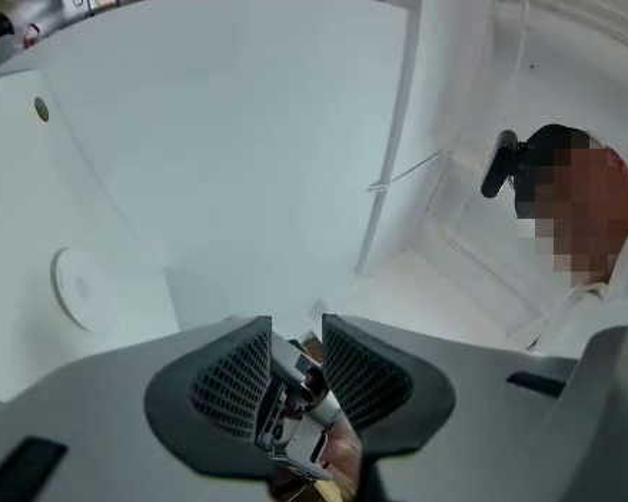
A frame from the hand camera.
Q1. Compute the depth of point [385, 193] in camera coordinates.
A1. Around 1.48 meters.

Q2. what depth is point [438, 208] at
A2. Around 2.29 meters.

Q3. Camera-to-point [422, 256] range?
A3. Around 2.75 meters.

